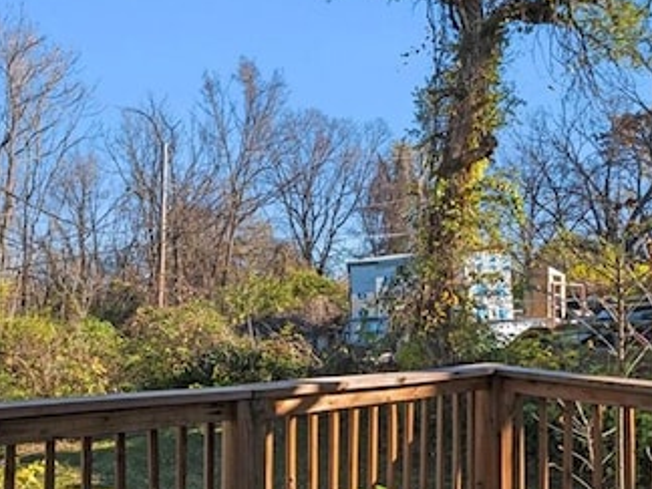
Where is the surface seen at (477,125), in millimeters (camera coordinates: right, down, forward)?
(1291, -1026, 6621)

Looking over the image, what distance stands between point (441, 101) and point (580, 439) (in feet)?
10.5

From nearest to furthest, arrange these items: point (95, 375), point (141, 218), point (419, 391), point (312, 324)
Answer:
point (419, 391)
point (95, 375)
point (312, 324)
point (141, 218)

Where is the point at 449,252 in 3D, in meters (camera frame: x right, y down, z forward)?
(1.06, 0.09, 6.51)

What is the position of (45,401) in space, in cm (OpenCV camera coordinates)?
(-79, 44, 185)

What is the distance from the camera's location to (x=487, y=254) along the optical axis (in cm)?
654

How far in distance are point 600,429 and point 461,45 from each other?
4.61 m

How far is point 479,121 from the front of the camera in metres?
6.63

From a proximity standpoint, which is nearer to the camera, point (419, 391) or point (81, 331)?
point (419, 391)

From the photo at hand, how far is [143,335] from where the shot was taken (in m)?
9.93

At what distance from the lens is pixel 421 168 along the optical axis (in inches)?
276

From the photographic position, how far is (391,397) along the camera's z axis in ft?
9.65

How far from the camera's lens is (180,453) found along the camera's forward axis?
2.27 meters

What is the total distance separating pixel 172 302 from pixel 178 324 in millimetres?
3170

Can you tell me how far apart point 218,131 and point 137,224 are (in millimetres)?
3331

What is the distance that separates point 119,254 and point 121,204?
3.64 feet

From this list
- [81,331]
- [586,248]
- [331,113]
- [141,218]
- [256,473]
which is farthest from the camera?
[331,113]

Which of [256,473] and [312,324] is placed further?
[312,324]

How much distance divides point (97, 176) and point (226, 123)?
3.75 meters

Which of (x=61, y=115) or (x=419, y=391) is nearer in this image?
(x=419, y=391)

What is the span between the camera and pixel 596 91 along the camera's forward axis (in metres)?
6.71

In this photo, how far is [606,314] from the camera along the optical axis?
5.69 meters

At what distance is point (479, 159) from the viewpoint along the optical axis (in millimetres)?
6566
